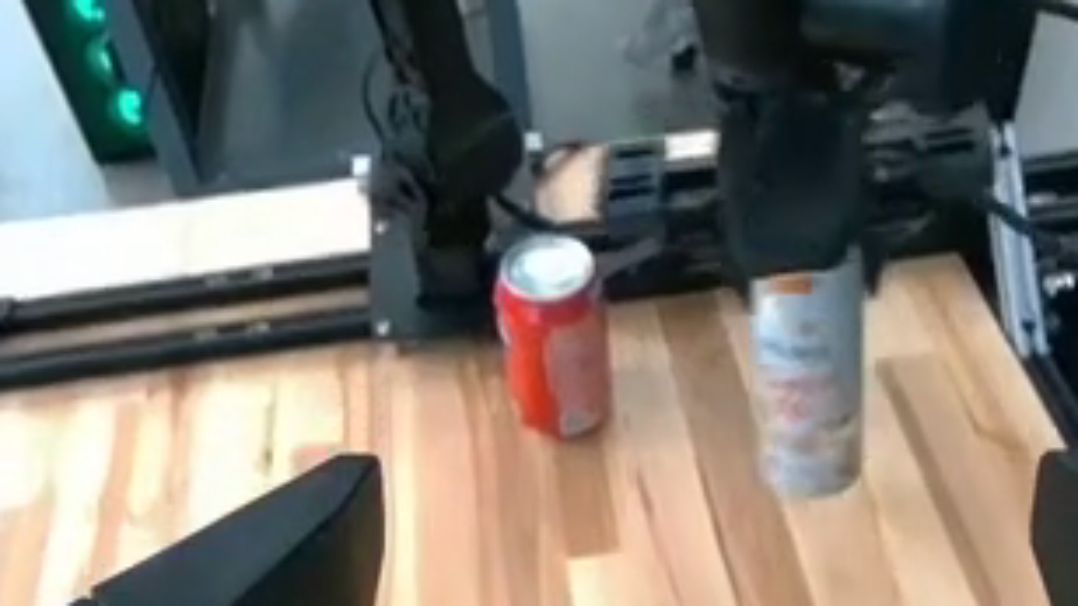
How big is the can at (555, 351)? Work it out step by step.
True span ≈ 13.0 cm
Opposite edges: (537, 235), (569, 435)
Span in pixels = √((569 − 537)² + (435 − 235)²) = 203 px
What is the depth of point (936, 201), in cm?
80.3
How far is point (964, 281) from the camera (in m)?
0.815
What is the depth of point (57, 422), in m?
0.758
